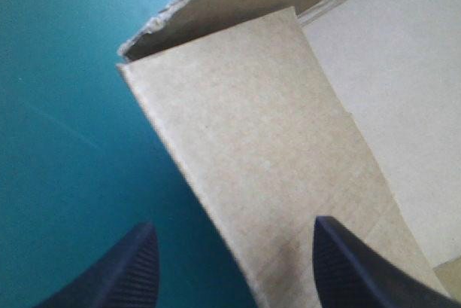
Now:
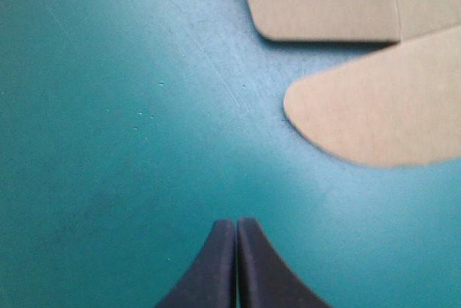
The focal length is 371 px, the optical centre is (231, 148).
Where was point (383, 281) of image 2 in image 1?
out of view
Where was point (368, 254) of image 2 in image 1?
out of view
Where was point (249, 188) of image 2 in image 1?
out of view
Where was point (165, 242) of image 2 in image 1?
out of view
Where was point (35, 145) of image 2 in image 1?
out of view
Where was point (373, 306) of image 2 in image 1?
out of view
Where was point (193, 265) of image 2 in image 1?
on the gripper
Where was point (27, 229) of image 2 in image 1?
out of view
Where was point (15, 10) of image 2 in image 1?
out of view
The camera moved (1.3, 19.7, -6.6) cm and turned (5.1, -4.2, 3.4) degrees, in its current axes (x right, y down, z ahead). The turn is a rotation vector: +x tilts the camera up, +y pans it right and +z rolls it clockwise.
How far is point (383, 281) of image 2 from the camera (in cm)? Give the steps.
In image 1: out of view, so can't triangulate
Estimated depth: about 28.1 cm
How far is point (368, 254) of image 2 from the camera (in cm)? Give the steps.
In image 1: out of view, so can't triangulate
Estimated depth: about 28.1 cm
